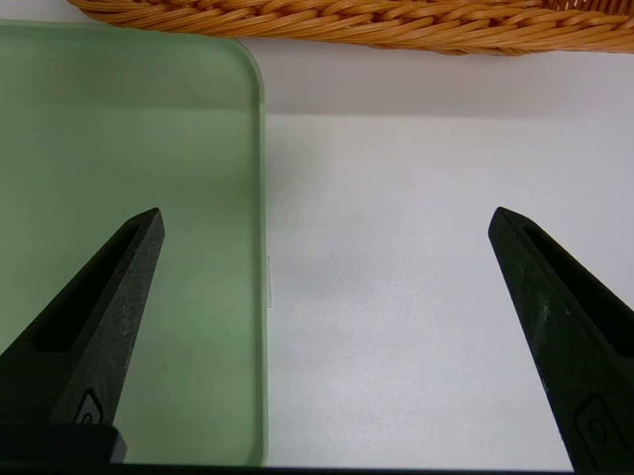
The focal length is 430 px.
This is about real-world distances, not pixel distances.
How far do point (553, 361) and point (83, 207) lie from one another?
0.778 feet

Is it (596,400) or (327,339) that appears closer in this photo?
(596,400)

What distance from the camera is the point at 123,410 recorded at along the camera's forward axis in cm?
23.8

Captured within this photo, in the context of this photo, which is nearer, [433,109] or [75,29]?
[75,29]

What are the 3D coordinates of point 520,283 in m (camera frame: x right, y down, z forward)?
(0.048, 0.011, 0.106)

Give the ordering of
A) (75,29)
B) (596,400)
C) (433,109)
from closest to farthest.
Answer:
(596,400)
(75,29)
(433,109)

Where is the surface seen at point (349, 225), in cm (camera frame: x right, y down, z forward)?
(1.9, -0.7, 26.7)

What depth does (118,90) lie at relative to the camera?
0.24m

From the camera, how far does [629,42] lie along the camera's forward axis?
0.649ft

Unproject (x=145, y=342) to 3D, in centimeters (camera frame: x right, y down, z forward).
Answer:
(-9.9, 6.1, 24.1)

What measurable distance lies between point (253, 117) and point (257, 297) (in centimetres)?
10.8

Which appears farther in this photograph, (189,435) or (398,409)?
(398,409)

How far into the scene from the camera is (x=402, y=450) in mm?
268

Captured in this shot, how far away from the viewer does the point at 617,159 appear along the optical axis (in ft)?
0.99

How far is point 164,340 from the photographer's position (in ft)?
0.80

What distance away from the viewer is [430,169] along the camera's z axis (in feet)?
0.91

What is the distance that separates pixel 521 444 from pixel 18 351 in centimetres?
30.3

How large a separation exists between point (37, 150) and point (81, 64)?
55 mm

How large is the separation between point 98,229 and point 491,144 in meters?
0.25

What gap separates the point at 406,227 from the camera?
0.898ft

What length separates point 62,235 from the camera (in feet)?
0.77

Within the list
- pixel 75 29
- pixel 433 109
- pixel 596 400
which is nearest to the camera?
pixel 596 400
